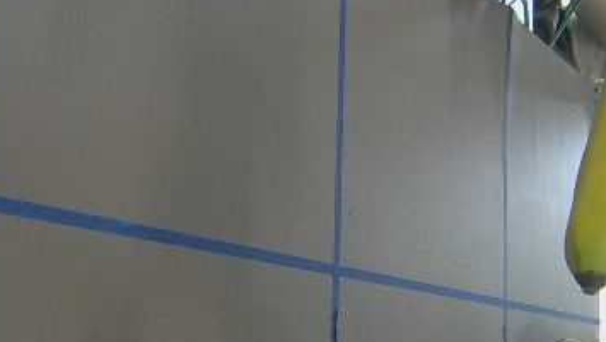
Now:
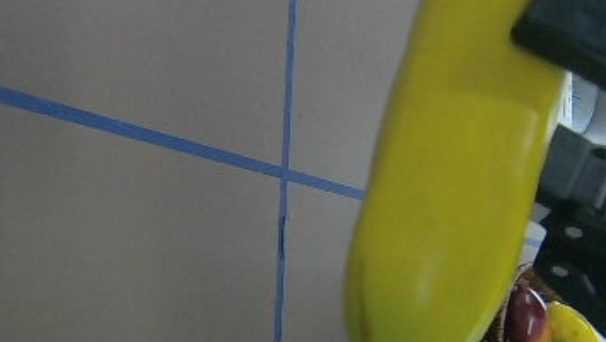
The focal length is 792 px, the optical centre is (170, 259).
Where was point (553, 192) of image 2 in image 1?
moved
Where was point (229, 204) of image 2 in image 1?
[287, 304]
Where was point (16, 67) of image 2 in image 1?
[101, 195]
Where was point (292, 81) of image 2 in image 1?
[342, 181]
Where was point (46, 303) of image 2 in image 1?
out of view
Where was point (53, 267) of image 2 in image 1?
out of view
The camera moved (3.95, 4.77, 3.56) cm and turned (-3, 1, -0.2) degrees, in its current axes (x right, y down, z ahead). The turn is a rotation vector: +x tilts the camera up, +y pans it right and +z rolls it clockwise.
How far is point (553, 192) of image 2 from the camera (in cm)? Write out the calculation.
Match in image 1: it moved, so can't triangulate
Depth ≈ 22.8 cm
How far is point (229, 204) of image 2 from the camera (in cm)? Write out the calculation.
Match in image 1: (287, 304)
Lens distortion: small
Corrected for the turn = (287, 304) rotated by (3, -1, 0.2) degrees = (273, 263)
Shift in y = 263 - 204 = 59 px
Pixels from centre = 263 - 259 = 4 px
Depth = (focal length × move down - pixels from centre × move ahead) / shift = (792 × 4.77 - 4 × 3.56) / 59 = (3777.84 - 14.24) / 59 = 3763.6 / 59 = 63.8 cm
